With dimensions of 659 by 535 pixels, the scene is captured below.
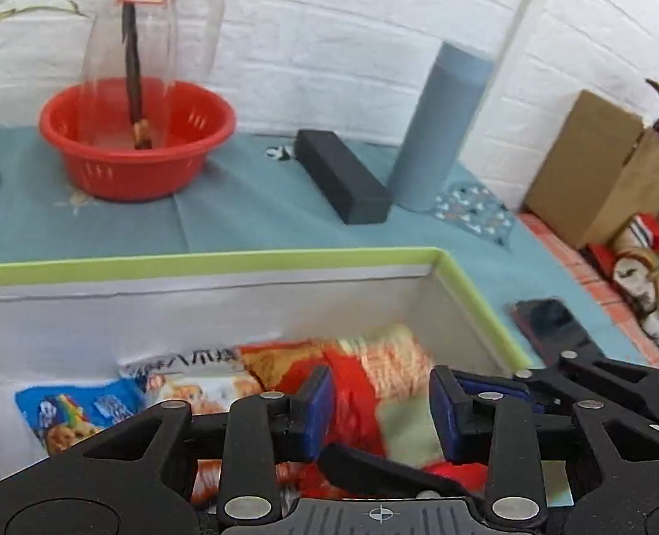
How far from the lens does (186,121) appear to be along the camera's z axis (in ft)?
1.465

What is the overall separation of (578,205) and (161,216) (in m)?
0.664

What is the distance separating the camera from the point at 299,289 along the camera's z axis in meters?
0.249

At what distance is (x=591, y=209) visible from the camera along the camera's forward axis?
0.677m

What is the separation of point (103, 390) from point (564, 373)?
0.752 ft

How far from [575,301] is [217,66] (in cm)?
47.1

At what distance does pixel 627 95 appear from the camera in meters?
0.707

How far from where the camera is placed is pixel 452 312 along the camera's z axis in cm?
26.0

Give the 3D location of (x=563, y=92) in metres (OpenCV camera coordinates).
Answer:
(0.389, -0.300, 0.657)

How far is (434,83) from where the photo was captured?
0.416m

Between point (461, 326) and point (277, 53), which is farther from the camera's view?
point (277, 53)

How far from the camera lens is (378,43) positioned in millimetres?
511

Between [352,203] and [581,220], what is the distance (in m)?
0.493

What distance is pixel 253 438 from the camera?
0.083 meters

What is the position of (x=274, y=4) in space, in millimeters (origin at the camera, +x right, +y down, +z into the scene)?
(-68, -286, 437)

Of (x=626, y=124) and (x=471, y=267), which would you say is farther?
(x=626, y=124)

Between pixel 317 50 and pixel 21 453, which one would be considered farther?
pixel 317 50

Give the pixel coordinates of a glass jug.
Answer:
[146,28]
